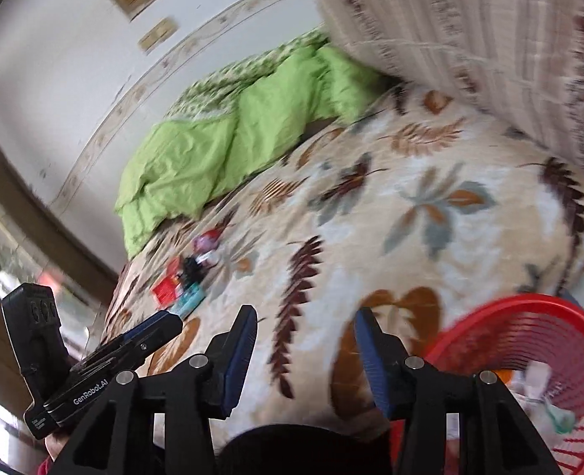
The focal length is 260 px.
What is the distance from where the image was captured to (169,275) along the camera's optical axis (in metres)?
0.581

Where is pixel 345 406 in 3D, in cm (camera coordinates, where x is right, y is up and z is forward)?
(5.2, -17.1, 21.7)

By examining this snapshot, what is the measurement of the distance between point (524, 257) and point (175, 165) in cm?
85.2

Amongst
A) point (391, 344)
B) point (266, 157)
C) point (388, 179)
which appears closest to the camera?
point (391, 344)

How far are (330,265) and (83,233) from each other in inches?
57.19

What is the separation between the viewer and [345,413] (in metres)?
0.213

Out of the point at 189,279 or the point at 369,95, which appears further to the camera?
the point at 369,95

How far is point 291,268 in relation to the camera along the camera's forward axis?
0.377 m

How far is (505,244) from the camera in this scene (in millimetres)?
203

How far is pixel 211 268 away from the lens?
529mm

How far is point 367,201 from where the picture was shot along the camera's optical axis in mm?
378

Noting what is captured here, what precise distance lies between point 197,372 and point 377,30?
2.122ft

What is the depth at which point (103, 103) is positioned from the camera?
0.827 metres

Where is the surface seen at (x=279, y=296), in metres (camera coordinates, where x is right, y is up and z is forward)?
(-0.017, -0.080, 0.349)

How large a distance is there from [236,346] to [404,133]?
503 millimetres

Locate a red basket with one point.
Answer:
[532, 378]

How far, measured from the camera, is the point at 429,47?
1.078 ft
